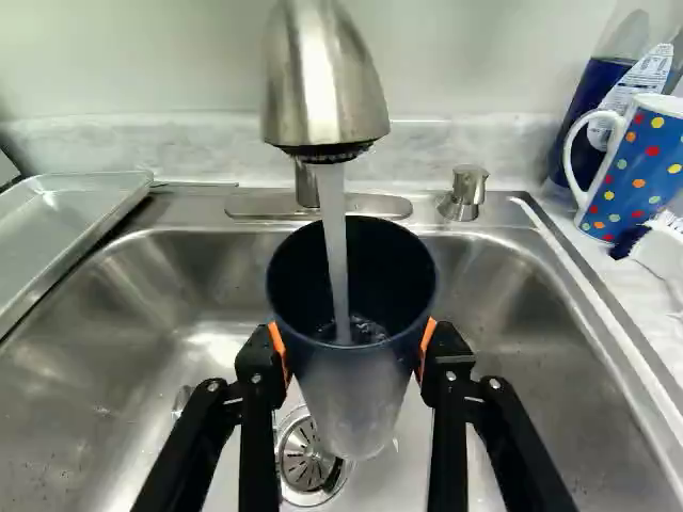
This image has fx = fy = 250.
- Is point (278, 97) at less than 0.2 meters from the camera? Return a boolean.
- true
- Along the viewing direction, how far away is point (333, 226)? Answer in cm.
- I'd say 11.9 centimeters.
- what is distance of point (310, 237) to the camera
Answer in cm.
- Estimated at 13.4 centimeters.
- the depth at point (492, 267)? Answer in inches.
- It's about 11.7 inches away.
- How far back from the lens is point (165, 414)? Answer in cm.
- Roughly 35.2 centimeters.
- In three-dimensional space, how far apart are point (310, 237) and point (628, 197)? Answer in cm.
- Roughly 33.2 centimeters in a straight line.
